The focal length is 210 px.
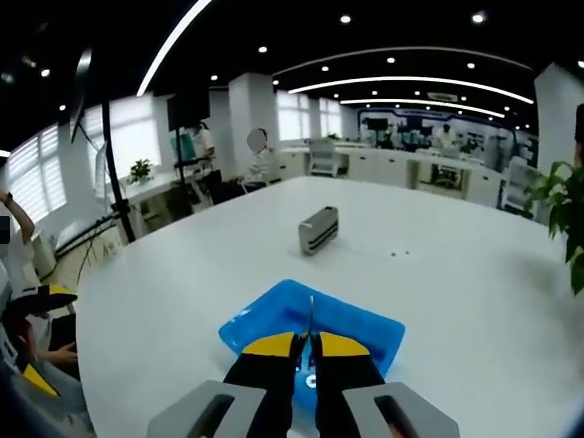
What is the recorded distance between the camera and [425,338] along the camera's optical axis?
0.20 meters

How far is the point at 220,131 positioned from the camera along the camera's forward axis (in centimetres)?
437.3

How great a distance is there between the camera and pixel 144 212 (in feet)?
10.15

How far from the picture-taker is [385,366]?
14.1 cm

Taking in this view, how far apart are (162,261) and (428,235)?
664 millimetres

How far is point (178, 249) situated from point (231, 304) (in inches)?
11.14

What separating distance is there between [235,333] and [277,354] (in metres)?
0.17

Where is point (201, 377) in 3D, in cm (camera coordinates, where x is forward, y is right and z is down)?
(18.4, -11.3, 18.7)

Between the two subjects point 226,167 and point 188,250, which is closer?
point 188,250

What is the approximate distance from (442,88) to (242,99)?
15.573ft

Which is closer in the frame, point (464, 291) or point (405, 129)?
point (464, 291)

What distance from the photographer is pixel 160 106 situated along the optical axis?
326.3 cm

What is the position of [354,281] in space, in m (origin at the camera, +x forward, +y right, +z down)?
(0.335, 0.105, 0.105)

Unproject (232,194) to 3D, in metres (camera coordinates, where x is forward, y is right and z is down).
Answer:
(2.330, -0.676, -0.281)

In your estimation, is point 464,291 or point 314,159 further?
point 314,159

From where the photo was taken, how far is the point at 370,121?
4919 millimetres

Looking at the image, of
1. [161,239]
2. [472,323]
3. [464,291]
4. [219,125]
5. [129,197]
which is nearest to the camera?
[472,323]

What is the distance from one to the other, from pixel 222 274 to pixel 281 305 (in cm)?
16.8

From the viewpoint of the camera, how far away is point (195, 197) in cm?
223.5

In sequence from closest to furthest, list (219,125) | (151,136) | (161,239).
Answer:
1. (161,239)
2. (151,136)
3. (219,125)

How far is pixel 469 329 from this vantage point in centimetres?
18.7

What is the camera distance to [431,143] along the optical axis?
4.07 meters

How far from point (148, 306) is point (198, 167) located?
7.061 ft
